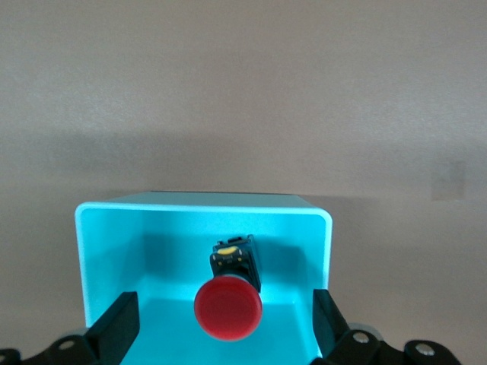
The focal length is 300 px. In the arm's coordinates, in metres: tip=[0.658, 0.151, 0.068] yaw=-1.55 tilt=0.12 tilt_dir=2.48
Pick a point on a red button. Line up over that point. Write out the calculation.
Red button: pixel (228, 307)
Spot straight below the gripper: (227, 297)
Error right in the image: about 0.001 m
Error up in the image: about -0.005 m
Image right, in the arm's axes = (cos(yaw), sin(yaw)) = (cos(-1.55), sin(-1.55)) = (0.021, -1.000)
Image up, in the arm's axes = (-sin(yaw), cos(yaw)) = (1.000, 0.021)
Move = error right * image right + error up * image up = 0.001 * (0.021, -1.000) + (-0.005) * (1.000, 0.021) = (-0.005, -0.001) m
New position = tip + move = (0.658, 0.151) + (-0.005, -0.001) = (0.653, 0.150) m
Distance to move = sqrt((-0.005)^2 + (-0.001)^2) = 0.005 m
Lined up before the move (within 0.02 m)? 0.005 < 0.02, so yes
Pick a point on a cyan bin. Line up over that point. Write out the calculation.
Cyan bin: pixel (206, 204)
Spot straight below the gripper: (227, 297)
Error right in the image: about -0.014 m
Error up in the image: about 0.048 m
Image right, in the arm's axes = (cos(yaw), sin(yaw)) = (cos(-1.55), sin(-1.55)) = (0.021, -1.000)
Image up, in the arm's axes = (-sin(yaw), cos(yaw)) = (1.000, 0.021)
Move = error right * image right + error up * image up = -0.014 * (0.021, -1.000) + 0.048 * (1.000, 0.021) = (0.048, 0.015) m
New position = tip + move = (0.658, 0.151) + (0.048, 0.015) = (0.706, 0.166) m
Distance to move = sqrt(0.048^2 + 0.015^2) = 0.050 m
Lined up before the move (within 0.02 m)? 0.050 >= 0.02, so no
